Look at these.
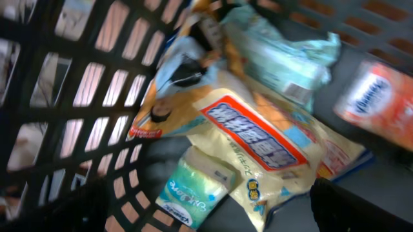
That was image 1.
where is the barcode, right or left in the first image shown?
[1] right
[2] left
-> 1
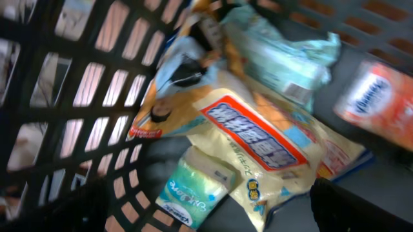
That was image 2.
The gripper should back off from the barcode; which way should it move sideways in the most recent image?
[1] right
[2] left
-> 2
